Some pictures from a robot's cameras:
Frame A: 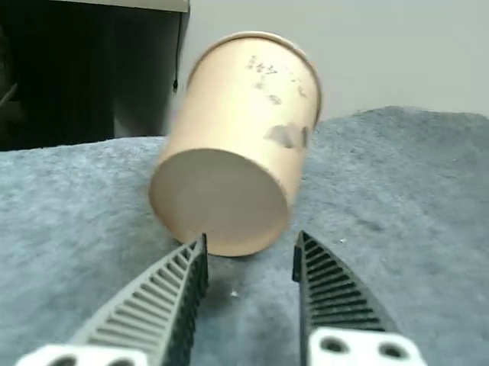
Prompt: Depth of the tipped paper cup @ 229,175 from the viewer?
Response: 0.111 m

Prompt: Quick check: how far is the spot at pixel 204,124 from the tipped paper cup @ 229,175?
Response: 0.020 m

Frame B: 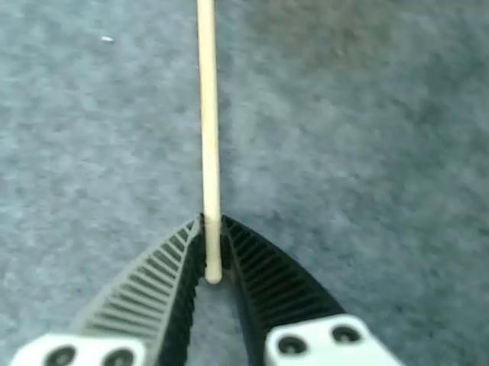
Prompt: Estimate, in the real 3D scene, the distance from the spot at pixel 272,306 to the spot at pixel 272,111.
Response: 0.064 m

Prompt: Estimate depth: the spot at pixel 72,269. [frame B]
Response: 0.130 m

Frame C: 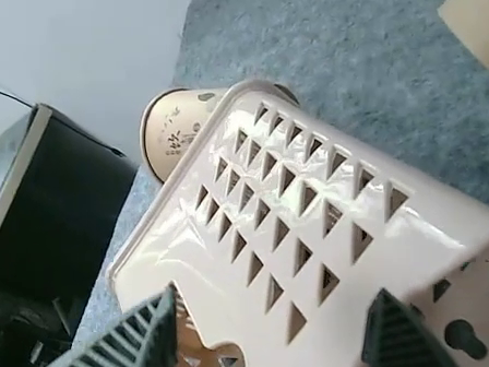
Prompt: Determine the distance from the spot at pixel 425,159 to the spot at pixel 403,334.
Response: 0.127 m

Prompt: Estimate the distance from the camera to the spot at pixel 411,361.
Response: 0.094 m

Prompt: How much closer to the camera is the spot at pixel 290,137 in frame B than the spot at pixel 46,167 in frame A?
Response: 0.039 m

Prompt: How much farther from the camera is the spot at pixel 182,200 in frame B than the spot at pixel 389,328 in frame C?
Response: 0.021 m

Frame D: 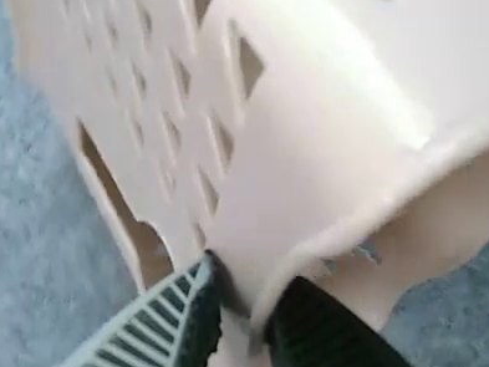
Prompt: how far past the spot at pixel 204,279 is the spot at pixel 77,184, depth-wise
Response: 0.130 m

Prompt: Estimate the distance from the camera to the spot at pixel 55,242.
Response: 0.254 m

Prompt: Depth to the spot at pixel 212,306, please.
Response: 0.119 m

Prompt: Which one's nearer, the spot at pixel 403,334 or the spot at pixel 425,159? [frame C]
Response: the spot at pixel 403,334

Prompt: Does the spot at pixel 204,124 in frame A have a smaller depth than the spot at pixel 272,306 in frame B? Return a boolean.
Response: false

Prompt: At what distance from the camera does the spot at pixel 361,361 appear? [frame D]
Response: 0.093 m

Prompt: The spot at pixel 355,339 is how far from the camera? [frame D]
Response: 0.099 m

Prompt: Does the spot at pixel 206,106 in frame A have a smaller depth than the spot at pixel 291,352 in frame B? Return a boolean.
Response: false

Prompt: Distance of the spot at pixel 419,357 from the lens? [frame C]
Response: 0.095 m

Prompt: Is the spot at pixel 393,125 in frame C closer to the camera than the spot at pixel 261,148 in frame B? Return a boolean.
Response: false

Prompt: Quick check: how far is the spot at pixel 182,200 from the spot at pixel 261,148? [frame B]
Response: 0.034 m

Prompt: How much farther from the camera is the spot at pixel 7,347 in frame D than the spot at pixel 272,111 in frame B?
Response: 0.146 m

